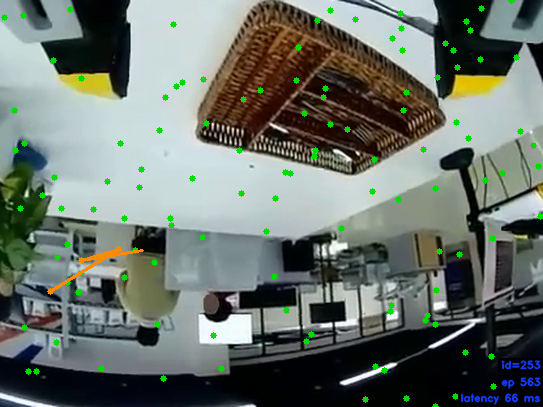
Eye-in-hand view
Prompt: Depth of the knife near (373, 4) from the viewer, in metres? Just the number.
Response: 0.25

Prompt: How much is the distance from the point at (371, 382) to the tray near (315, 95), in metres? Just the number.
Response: 5.18

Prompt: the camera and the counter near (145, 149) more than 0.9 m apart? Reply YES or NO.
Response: NO.

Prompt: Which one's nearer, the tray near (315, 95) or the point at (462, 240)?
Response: tray near (315, 95)

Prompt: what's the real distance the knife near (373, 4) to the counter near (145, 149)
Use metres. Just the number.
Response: 0.50

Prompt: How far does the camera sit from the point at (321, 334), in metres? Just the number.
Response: 5.59

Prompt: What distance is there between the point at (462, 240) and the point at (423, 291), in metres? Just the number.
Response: 1.52

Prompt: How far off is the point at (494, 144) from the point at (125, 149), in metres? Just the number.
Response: 0.87

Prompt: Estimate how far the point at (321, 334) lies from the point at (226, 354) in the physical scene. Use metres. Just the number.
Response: 2.13

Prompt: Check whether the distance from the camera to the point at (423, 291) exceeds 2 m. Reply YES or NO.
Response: YES.

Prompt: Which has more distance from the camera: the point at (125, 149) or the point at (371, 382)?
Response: point at (371, 382)

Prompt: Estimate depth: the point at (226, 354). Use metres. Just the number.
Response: 5.08

